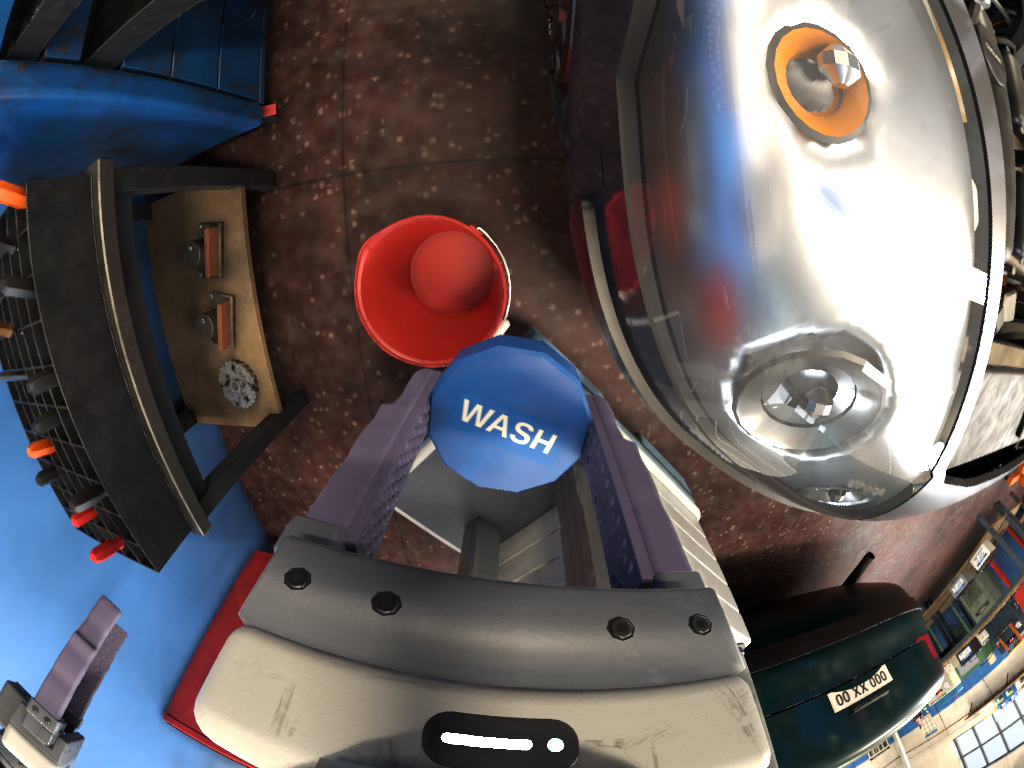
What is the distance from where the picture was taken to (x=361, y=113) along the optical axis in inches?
28.40

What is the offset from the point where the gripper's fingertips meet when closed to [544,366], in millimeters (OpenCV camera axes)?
(12, -13, -34)

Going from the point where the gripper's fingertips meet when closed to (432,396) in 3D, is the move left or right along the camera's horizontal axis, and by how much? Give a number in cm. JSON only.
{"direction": "left", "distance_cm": 2.8}

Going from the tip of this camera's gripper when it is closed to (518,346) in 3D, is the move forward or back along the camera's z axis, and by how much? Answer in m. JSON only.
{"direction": "back", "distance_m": 0.033}

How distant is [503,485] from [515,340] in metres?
0.059

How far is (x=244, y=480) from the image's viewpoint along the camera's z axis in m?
1.203

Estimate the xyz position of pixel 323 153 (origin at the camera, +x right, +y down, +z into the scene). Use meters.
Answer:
(-0.468, -0.572, 0.760)

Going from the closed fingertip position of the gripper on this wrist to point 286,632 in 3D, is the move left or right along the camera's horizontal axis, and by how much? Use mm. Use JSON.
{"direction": "left", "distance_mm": 31}

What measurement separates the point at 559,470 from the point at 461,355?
6.0 centimetres

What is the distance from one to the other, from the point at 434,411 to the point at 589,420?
0.058 meters

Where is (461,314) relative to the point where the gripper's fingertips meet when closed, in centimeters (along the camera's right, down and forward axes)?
(-12.1, -17.5, 75.1)

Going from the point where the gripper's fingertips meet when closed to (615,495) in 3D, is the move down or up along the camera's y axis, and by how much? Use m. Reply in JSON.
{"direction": "down", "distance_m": 0.025}

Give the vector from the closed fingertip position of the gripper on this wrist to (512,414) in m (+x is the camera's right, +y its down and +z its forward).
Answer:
(0.001, 0.004, -0.027)

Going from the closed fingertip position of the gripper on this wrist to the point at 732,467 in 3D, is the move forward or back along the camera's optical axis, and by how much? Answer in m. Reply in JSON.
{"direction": "forward", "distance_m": 0.245}

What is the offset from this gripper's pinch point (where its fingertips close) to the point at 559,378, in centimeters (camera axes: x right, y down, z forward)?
(1.8, -0.9, -3.3)

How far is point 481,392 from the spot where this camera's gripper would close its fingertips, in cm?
3.2

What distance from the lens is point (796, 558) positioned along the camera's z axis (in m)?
1.365

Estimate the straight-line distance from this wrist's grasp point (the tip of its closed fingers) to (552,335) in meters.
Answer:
0.803

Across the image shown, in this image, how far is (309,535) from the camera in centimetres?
6.6

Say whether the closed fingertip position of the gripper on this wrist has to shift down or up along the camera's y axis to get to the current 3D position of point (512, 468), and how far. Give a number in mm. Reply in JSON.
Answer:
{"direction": "down", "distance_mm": 27}
